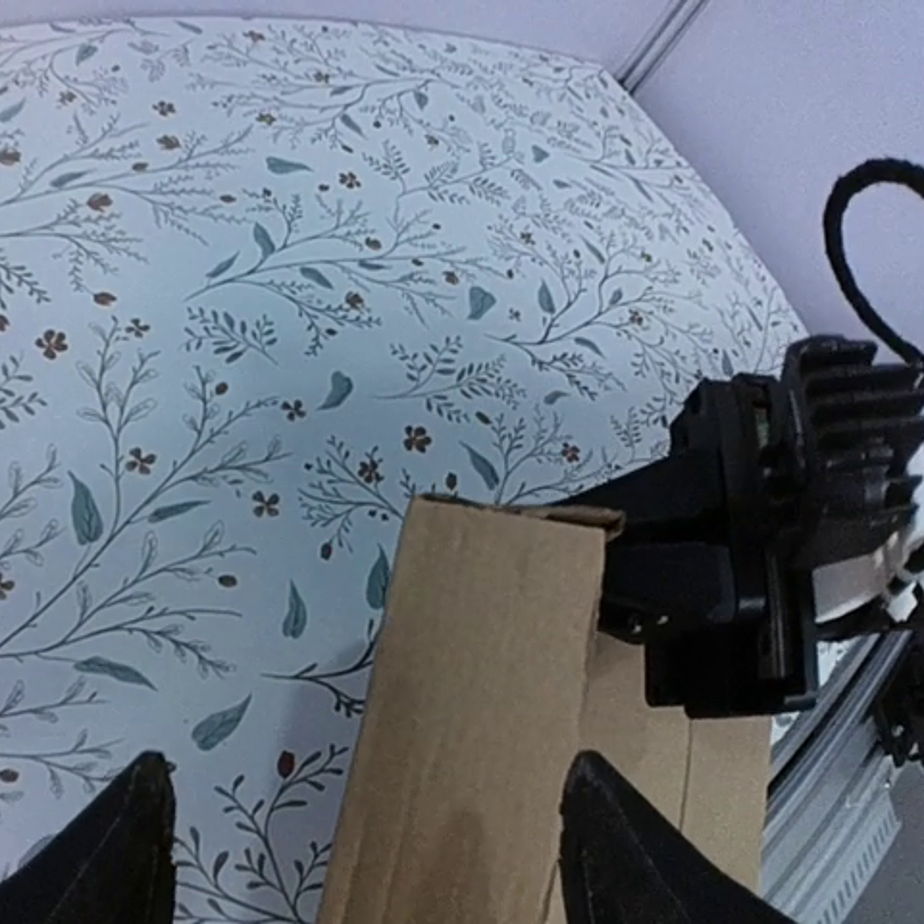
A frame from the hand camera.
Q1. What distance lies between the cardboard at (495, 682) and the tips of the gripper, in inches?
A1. 2.1

